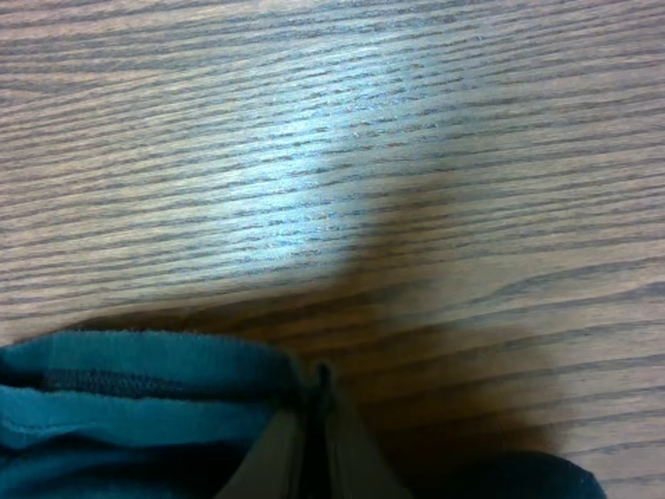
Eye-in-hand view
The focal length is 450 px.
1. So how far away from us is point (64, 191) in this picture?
152 mm.
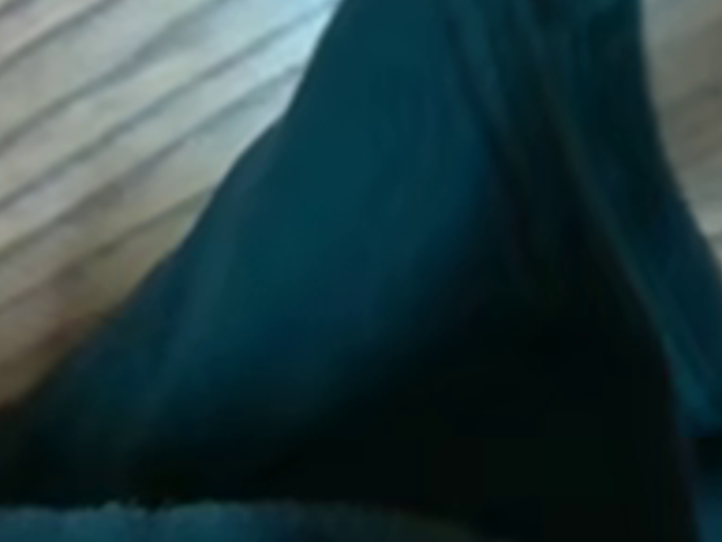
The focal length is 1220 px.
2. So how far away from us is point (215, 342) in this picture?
242 mm.
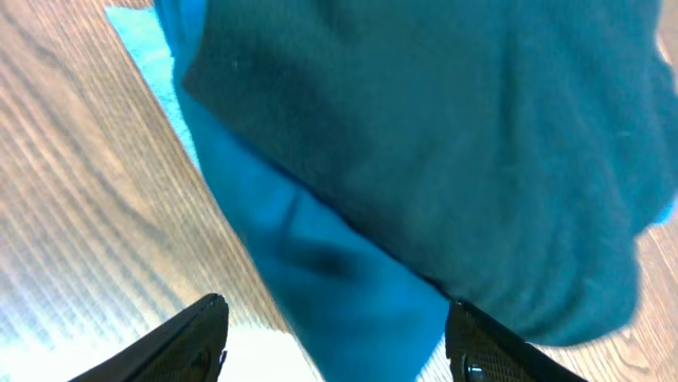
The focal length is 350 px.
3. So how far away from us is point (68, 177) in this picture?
170 mm.
